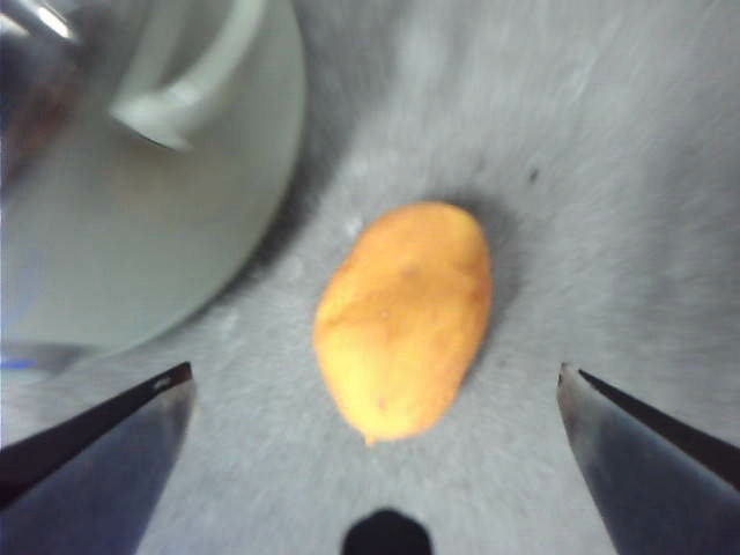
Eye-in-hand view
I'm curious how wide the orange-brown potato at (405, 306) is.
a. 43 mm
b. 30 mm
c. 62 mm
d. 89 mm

c. 62 mm

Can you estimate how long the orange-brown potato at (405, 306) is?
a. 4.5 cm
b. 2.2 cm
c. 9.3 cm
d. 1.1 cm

c. 9.3 cm

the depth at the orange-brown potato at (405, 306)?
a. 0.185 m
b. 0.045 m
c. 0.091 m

a. 0.185 m

